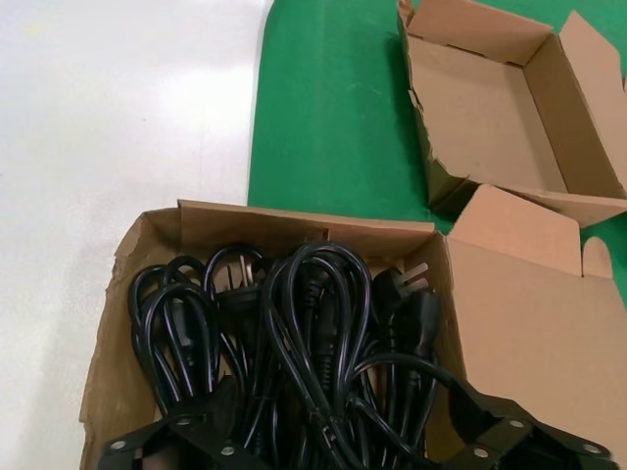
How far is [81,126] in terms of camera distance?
29.8 cm

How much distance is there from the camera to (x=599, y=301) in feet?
1.144

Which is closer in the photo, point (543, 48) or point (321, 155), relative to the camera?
point (321, 155)

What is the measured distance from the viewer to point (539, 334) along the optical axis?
288mm

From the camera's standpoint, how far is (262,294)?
21.5cm

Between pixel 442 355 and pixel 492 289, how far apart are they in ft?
0.220

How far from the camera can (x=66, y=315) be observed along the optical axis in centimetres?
24.0

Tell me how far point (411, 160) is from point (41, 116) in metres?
0.316

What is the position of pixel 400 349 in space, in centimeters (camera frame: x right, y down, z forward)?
(5.5, 7.2, 24.8)

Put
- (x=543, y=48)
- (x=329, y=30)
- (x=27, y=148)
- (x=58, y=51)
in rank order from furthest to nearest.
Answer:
(x=543, y=48) > (x=329, y=30) > (x=58, y=51) > (x=27, y=148)

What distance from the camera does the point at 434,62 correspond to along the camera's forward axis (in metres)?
0.448

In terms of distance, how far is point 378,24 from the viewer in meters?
0.455

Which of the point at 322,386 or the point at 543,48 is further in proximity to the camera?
the point at 543,48

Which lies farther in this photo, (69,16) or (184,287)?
(69,16)

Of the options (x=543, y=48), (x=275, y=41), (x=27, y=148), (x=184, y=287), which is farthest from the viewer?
(x=543, y=48)

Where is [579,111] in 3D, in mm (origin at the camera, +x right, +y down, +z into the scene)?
(288, -138, 415)

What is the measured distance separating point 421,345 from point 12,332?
0.821 feet

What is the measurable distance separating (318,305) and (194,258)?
0.321ft

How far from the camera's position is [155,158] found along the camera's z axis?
0.303 m

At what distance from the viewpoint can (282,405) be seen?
22.5 centimetres

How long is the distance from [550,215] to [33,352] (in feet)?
1.289

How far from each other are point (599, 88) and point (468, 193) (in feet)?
0.964

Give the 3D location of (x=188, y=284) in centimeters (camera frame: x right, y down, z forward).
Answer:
(-7.8, 2.9, 23.4)
